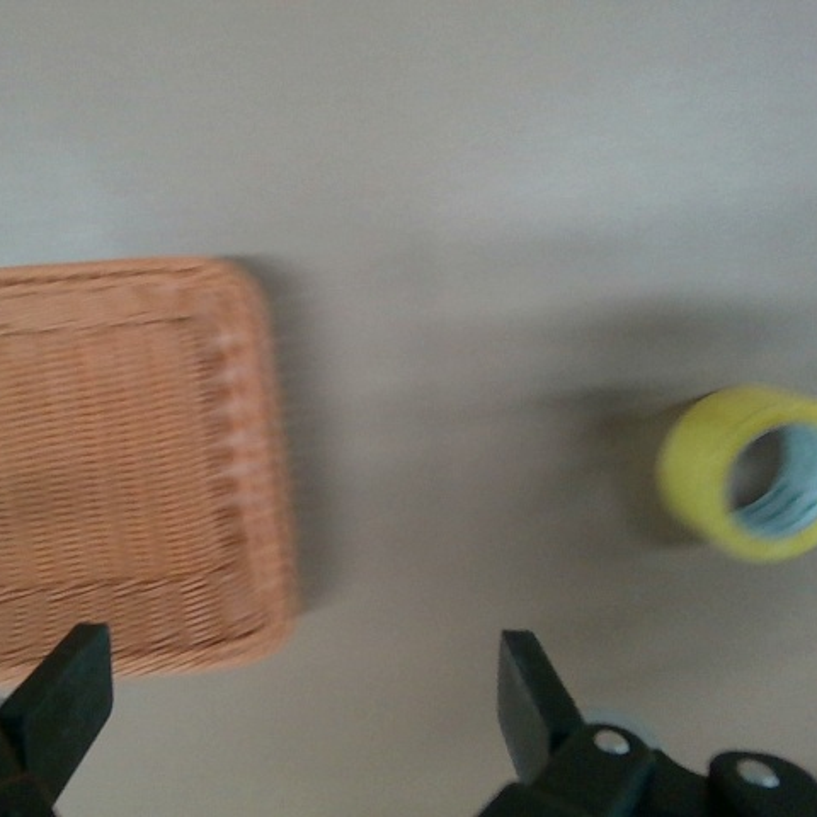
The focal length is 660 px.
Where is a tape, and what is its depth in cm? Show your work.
Position in the image: (812, 492)
Edges: (738, 557), (781, 390)
Size in the image = sqrt((781 - 738)**2 + (557 - 390)**2) = 172 px
Physical size ~ 11.3 cm
Depth = focal length * physical size / size in the image = 660 * 11.3 / 172 = 43.4 cm
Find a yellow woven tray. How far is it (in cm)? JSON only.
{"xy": [41, 446], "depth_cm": 42.3}
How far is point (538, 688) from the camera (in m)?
0.122
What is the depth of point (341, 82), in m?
0.389
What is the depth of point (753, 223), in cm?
42.9
